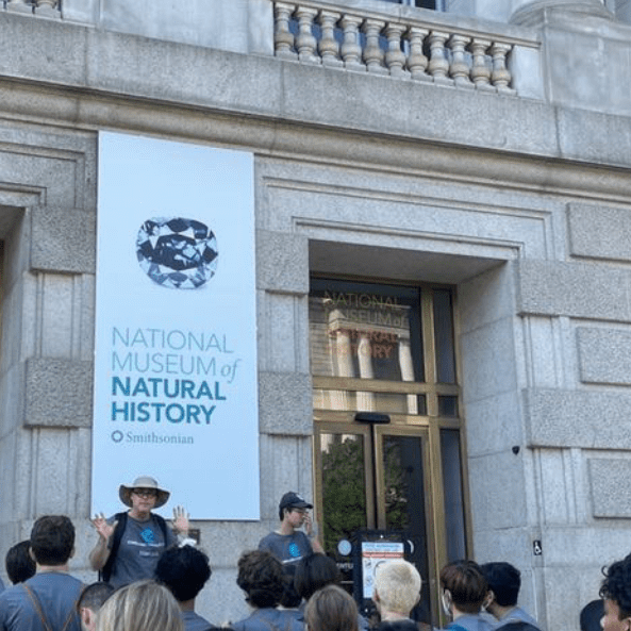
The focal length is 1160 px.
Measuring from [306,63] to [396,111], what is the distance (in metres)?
0.98

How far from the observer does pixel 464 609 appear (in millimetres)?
5662

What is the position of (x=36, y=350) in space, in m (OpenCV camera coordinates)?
(-2.31, 0.29, 9.54)

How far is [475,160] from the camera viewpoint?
38.3 ft

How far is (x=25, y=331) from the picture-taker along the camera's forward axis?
9594mm

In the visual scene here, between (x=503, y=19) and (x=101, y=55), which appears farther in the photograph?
(x=503, y=19)

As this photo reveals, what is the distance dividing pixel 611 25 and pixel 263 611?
951cm

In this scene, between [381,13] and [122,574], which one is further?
[381,13]

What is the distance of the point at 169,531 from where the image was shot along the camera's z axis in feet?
25.4

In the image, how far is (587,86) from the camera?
12509 millimetres

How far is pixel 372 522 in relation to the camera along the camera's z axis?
39.1ft

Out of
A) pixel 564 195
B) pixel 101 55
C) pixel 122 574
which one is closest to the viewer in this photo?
pixel 122 574

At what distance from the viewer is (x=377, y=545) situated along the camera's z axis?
9.88 m

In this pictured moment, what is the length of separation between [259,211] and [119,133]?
147cm

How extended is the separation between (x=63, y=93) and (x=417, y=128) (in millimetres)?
3428

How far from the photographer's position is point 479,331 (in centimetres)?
1223

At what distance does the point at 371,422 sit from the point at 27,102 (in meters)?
4.75

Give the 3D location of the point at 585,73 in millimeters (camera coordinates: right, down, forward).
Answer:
(2868, -2568, 12509)

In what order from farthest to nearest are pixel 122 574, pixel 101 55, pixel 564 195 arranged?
pixel 564 195
pixel 101 55
pixel 122 574

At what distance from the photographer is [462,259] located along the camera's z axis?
1180 centimetres

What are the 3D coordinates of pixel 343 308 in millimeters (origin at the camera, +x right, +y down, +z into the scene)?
(291, -79, 12375)

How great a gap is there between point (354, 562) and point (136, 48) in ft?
15.9

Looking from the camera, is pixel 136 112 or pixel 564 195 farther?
pixel 564 195
